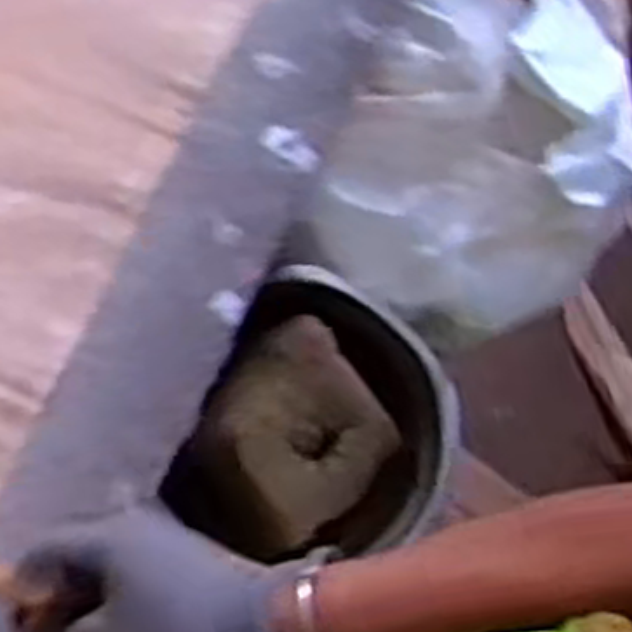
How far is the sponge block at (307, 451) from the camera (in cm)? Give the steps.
Edges: (210, 507), (374, 393)
True span ≈ 11.3 cm
Span in the image = √((374 − 210)² + (507 − 393)²) = 200 px
Focal length ≈ 1340 px
Depth = focal length × true span ÷ span in the image = 1340 × 11.3 ÷ 200 = 75.7 cm
